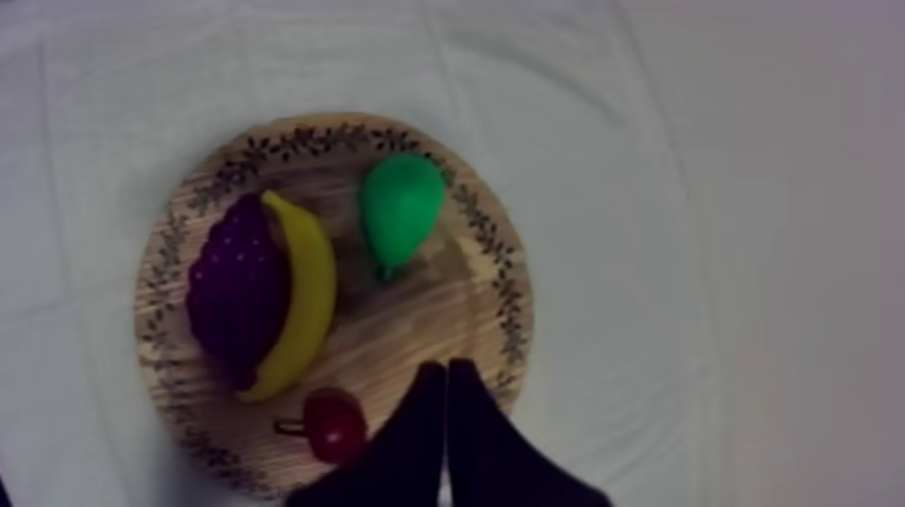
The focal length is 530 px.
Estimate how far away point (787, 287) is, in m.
0.45
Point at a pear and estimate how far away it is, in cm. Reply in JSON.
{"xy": [400, 205], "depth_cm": 34.2}
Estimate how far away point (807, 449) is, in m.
0.45
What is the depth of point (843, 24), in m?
0.32
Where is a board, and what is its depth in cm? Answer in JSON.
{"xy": [391, 321], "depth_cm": 39.3}
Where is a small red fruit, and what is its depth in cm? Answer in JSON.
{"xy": [334, 424], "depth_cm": 33.3}
